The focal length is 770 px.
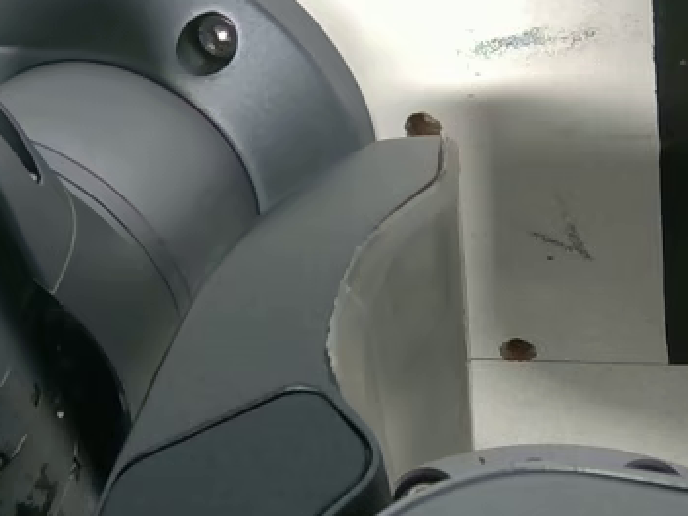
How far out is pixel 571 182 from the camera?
0.557 feet

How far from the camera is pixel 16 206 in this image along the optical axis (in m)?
0.115

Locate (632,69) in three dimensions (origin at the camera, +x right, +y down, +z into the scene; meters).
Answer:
(0.059, -0.039, 0.149)

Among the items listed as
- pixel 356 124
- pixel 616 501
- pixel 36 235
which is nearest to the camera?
pixel 616 501

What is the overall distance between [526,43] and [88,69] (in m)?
0.089

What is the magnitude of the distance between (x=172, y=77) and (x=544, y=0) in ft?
0.252

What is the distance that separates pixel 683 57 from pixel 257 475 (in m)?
0.121

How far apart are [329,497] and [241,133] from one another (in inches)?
4.37

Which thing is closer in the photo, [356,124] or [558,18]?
[558,18]

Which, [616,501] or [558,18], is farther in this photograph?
[558,18]

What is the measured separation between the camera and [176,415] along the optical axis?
7.8 centimetres

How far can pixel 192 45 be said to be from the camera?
159 mm

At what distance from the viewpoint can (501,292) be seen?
19.7 centimetres

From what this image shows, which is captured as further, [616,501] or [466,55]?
[466,55]

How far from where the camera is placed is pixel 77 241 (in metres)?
0.128

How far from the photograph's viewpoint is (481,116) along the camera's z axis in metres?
0.167

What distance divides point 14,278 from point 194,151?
0.166 ft

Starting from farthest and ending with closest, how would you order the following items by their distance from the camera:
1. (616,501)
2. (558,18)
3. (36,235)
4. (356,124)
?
1. (356,124)
2. (558,18)
3. (36,235)
4. (616,501)

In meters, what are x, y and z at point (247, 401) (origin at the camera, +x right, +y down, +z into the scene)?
(-0.009, 0.014, 0.077)

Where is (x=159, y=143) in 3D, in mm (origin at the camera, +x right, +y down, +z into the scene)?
(-35, -22, 152)

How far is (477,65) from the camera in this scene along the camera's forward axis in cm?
16.0

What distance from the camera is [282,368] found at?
0.260 feet

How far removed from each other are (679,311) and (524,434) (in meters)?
0.067
